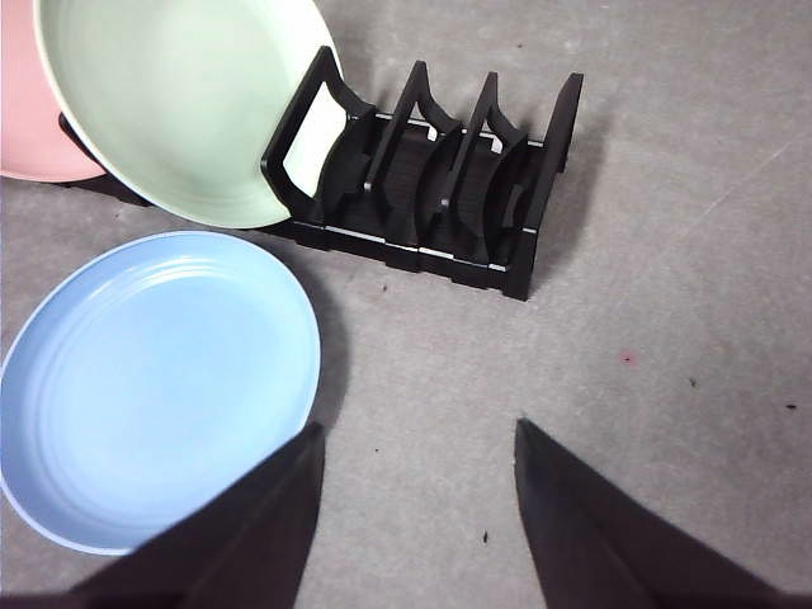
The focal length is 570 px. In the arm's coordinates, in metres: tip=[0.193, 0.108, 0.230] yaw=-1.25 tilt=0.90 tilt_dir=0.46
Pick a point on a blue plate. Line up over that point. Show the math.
Blue plate: pixel (161, 371)
Spot straight below the gripper: (480, 555)
Gap right in the picture: about -0.195 m
Gap up in the picture: about 0.107 m
Picture right, in the arm's axes = (cos(yaw), sin(yaw)) = (cos(-1.25), sin(-1.25)) = (0.315, -0.949)
Picture up, in the arm's axes = (-sin(yaw), cos(yaw)) = (0.949, 0.315)
Move = gap right * picture right + gap up * picture up = -0.195 * (0.315, -0.949) + 0.107 * (0.949, 0.315) = (0.040, 0.219) m
New position = tip + move = (0.193, 0.108) + (0.040, 0.219) = (0.233, 0.327) m
Length of the move = sqrt(0.040^2 + 0.219^2) = 0.223 m
Already lined up (within 0.02 m)? 0.223 >= 0.02, so no
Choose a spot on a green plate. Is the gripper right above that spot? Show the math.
Green plate: pixel (175, 89)
Spot straight below the gripper: (480, 555)
Gap right in the picture: about -0.170 m
Gap up in the picture: about 0.258 m
Picture right, in the arm's axes = (cos(yaw), sin(yaw)) = (cos(-1.25), sin(-1.25)) = (0.315, -0.949)
Picture up, in the arm's axes = (-sin(yaw), cos(yaw)) = (0.949, 0.315)
Move = gap right * picture right + gap up * picture up = -0.170 * (0.315, -0.949) + 0.258 * (0.949, 0.315) = (0.191, 0.243) m
New position = tip + move = (0.193, 0.108) + (0.191, 0.243) = (0.384, 0.351) m
Length of the move = sqrt(0.191^2 + 0.243^2) = 0.309 m
Lined up (within 0.02 m)? 0.309 >= 0.02, so no
